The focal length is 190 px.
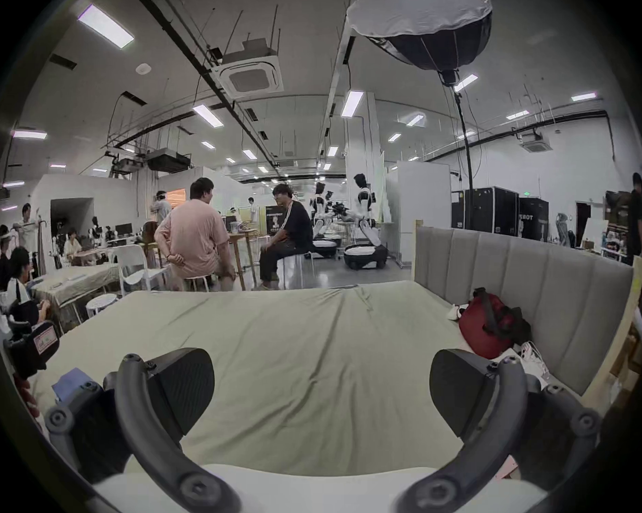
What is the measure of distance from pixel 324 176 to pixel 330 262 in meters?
4.95

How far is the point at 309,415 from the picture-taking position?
0.34m

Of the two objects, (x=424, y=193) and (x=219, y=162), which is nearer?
(x=424, y=193)

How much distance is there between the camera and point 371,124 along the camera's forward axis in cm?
512.0

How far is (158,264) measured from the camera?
2.33 meters

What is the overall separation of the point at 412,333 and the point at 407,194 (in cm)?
280.9

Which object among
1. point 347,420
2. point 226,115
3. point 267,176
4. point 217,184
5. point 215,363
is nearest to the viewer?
point 347,420

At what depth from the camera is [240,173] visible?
7.28 m

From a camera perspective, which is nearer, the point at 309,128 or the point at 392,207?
the point at 392,207

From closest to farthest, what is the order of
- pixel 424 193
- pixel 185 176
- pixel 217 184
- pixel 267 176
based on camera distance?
pixel 424 193, pixel 185 176, pixel 217 184, pixel 267 176

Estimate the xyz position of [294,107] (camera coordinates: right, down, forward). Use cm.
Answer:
(-94.0, -513.8, 540.5)

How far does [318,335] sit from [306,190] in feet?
25.17

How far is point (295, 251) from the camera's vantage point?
219.5 centimetres

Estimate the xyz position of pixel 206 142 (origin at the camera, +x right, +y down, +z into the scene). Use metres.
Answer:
(-4.391, -4.326, 5.773)

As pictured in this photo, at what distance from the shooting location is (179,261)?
1.31m

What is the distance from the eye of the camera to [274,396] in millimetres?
389

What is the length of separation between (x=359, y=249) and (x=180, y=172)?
687.3 centimetres

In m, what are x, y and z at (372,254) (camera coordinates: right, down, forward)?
(0.797, -0.031, 2.937)

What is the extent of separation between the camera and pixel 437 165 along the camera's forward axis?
2.67 meters

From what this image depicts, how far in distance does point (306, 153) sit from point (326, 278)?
22.610ft

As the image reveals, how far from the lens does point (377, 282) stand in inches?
98.27

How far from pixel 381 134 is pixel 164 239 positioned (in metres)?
7.23

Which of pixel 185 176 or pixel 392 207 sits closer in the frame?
pixel 392 207
